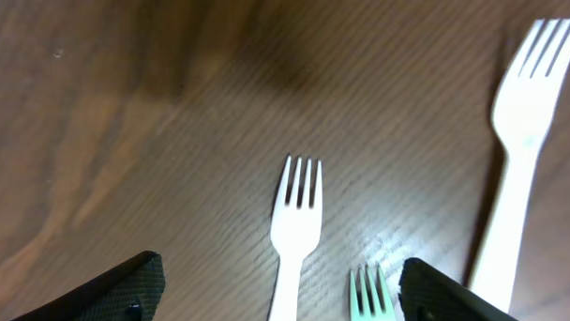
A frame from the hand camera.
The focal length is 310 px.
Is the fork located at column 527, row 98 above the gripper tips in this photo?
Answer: Yes.
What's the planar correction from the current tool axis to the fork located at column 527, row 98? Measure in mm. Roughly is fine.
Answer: Right by 116 mm / up by 42 mm.
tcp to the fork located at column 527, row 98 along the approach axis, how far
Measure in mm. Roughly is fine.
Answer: 71 mm.
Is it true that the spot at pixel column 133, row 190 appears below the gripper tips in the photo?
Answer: No.
